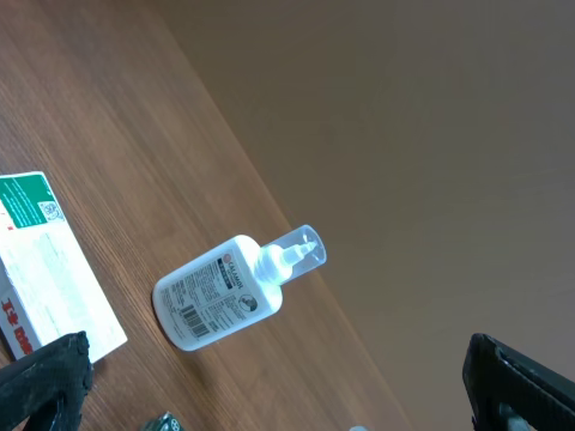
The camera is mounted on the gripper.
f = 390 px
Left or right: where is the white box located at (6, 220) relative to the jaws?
left

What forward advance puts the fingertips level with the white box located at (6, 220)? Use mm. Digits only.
116

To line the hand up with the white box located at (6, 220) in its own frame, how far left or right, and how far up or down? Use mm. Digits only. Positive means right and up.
-148, -22

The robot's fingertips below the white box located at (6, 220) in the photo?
yes

